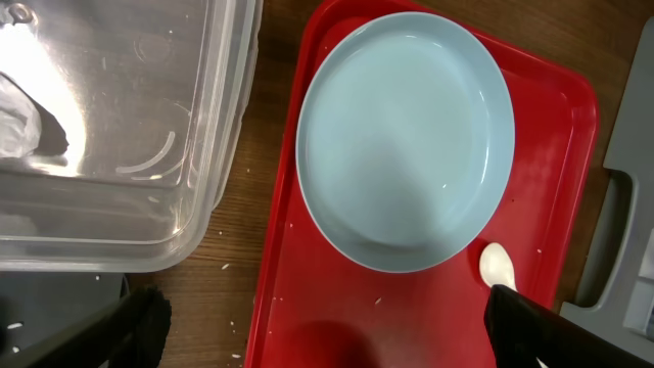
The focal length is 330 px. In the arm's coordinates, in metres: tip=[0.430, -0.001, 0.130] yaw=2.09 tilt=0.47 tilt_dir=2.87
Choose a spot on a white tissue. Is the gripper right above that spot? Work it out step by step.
White tissue: pixel (18, 113)
Going straight down, the gripper lands at: (256, 208)
Error right in the image ≈ -0.122 m
Error up in the image ≈ 0.058 m
Image right, in the arm's axes = (cos(yaw), sin(yaw)) = (cos(2.09), sin(2.09)) = (-0.496, 0.868)
Image up, in the arm's axes = (-sin(yaw), cos(yaw)) = (-0.868, -0.496)
Move = error right * image right + error up * image up = -0.122 * (-0.496, 0.868) + 0.058 * (-0.868, -0.496) = (0.010, -0.135) m
New position = tip + move = (0.430, -0.001) + (0.010, -0.135) = (0.440, -0.136) m
Length of the move = sqrt(0.010^2 + (-0.135)^2) = 0.135 m
Lined up (within 0.02 m)? 0.135 >= 0.02, so no
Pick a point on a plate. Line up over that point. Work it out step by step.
Plate: pixel (405, 143)
Going straight down, the gripper lands at: (256, 208)
Error right in the image ≈ 0.113 m
Error up in the image ≈ 0.045 m
Image right, in the arm's axes = (cos(yaw), sin(yaw)) = (cos(2.09), sin(2.09)) = (-0.496, 0.868)
Image up, in the arm's axes = (-sin(yaw), cos(yaw)) = (-0.868, -0.496)
Move = error right * image right + error up * image up = 0.113 * (-0.496, 0.868) + 0.045 * (-0.868, -0.496) = (-0.095, 0.076) m
New position = tip + move = (0.430, -0.001) + (-0.095, 0.076) = (0.335, 0.075) m
Length of the move = sqrt((-0.095)^2 + 0.076^2) = 0.122 m
Lined up before the move (within 0.02 m)? 0.122 >= 0.02, so no
